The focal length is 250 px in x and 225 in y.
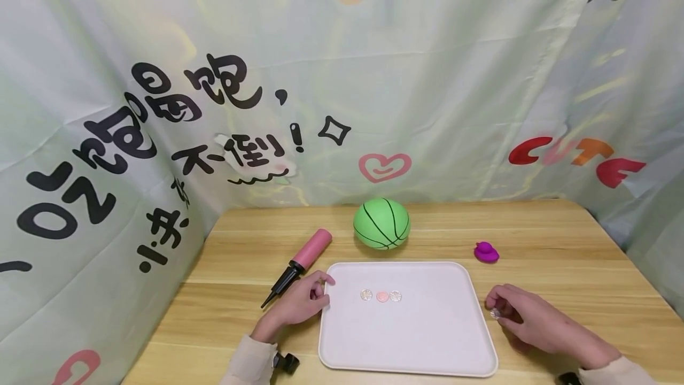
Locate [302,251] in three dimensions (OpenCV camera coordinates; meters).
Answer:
(-0.083, 0.156, 0.592)

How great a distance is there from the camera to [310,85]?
45.6 cm

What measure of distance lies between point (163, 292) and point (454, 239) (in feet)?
2.21

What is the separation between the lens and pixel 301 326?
1.664ft

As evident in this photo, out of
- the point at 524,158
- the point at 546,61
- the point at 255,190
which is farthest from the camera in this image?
the point at 255,190

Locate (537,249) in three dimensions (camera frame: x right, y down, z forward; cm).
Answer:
(44.5, 14.2, 55.8)

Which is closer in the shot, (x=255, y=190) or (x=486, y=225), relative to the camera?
(x=486, y=225)

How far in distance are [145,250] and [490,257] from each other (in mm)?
699

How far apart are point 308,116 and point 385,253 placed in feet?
1.27

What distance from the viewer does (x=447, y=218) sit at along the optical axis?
0.66 m

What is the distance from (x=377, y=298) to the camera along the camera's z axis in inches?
20.69

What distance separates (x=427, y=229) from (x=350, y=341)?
0.34 metres

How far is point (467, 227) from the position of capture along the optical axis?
2.050ft

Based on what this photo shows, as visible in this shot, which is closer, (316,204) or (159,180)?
(159,180)

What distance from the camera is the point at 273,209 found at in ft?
2.57

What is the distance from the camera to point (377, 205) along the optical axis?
558mm

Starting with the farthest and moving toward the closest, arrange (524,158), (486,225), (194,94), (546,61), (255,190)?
(255,190)
(486,225)
(524,158)
(194,94)
(546,61)

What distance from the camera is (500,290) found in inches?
17.76

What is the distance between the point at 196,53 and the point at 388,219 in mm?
496

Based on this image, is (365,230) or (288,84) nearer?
(288,84)

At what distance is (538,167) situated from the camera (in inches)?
22.34

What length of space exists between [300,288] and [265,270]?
17.3 cm

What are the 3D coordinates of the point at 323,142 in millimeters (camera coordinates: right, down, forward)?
(-31, -123, 562)
